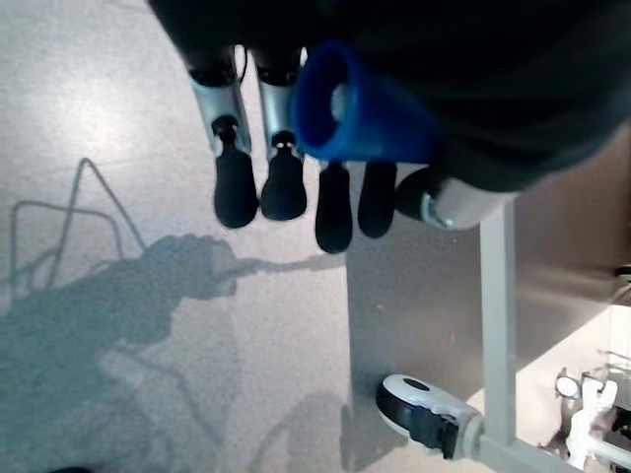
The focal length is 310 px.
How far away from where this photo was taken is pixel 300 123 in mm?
85

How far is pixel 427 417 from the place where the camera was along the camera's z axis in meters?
0.435

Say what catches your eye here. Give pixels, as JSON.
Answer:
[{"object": "blue handle", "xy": [355, 103]}, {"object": "caster", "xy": [420, 409]}]

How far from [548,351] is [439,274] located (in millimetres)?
649

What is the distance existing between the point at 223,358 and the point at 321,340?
0.488ft

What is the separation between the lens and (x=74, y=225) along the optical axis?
1.006 feet

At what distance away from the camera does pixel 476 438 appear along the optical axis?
419 millimetres

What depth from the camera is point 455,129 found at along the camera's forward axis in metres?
0.065

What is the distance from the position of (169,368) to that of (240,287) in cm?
12.2

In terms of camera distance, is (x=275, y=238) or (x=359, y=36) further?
(x=275, y=238)

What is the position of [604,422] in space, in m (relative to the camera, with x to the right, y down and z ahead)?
(1.230, 0.734, 1.324)

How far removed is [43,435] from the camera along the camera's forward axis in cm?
30.0

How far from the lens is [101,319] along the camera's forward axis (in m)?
0.324

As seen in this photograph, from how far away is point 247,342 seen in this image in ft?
1.354

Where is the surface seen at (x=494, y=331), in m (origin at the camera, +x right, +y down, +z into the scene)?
(0.228, 0.103, 0.408)

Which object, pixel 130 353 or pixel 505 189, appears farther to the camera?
pixel 130 353

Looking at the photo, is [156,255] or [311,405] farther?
[311,405]
